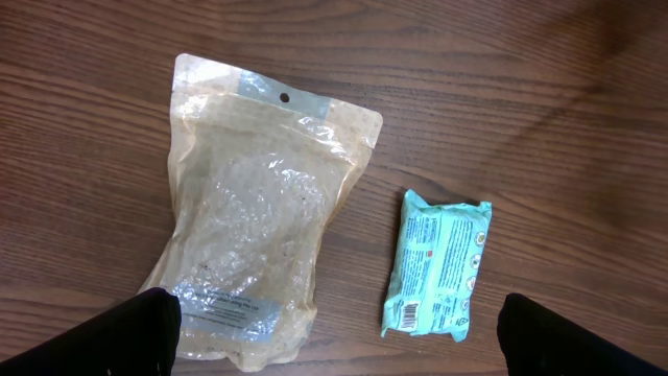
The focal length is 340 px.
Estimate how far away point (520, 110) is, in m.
0.305
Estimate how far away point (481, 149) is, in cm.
30.3
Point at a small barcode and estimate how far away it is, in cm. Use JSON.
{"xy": [409, 316], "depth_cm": 28.8}
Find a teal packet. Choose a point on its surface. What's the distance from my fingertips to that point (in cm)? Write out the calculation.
Where the fingertips would meet: pixel (331, 309), depth: about 9.5 cm
Teal packet: pixel (444, 229), depth: about 27.5 cm
Forward = object depth - fingertip depth = 27.5 - 9.5 = 18.0 cm
Right of the fingertips: about 9.0 cm
Down from the fingertips: about -0.1 cm
Total distance = sqrt(forward^2 + right^2 + down^2) = sqrt(18.0^2 + 9.0^2 + (-0.1)^2) = 20.1 cm
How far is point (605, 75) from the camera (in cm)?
31.4
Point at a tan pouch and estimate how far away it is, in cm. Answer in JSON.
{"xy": [275, 142], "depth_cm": 25.0}
